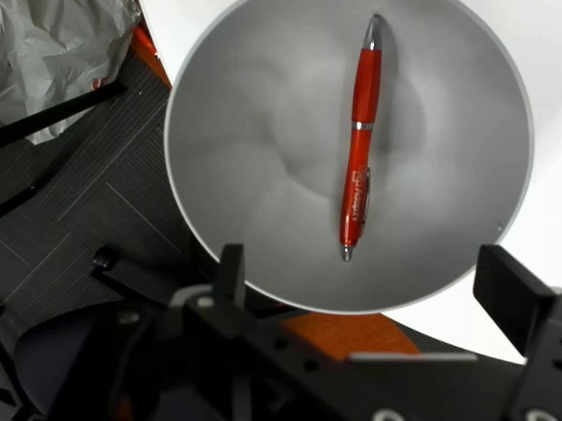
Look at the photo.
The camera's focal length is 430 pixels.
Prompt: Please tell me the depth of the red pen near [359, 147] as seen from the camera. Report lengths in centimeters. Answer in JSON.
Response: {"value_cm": 24.9}

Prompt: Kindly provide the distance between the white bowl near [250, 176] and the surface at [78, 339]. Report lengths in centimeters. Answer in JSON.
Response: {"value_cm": 83.9}

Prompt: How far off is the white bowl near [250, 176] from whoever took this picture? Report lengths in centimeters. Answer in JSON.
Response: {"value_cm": 27.0}

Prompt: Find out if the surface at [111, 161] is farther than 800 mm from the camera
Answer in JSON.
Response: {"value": true}

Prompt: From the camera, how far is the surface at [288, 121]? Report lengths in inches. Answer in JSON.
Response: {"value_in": 10.5}

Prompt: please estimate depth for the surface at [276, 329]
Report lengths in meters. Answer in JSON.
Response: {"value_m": 0.096}

